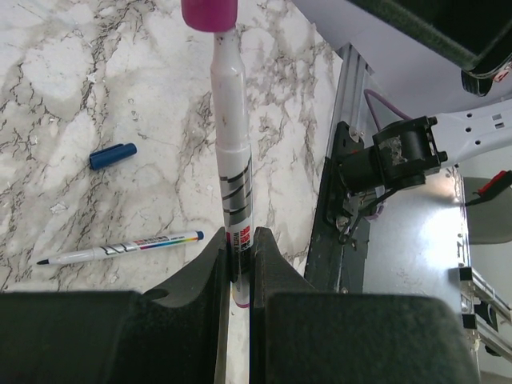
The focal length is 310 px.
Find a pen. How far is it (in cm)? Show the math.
Location: (118, 250)
Endpoints: (38, 264), (203, 234)
Apparent size = sqrt((203 - 38)^2 + (264 - 234)^2) = 168 px
Physical size ≈ 13.3 cm
Distance from the camera = focal length * physical size / apparent size = 310 * 13.3 / 168 = 24.5 cm
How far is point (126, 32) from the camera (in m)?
0.313
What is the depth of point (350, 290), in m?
0.449
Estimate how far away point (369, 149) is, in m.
0.458
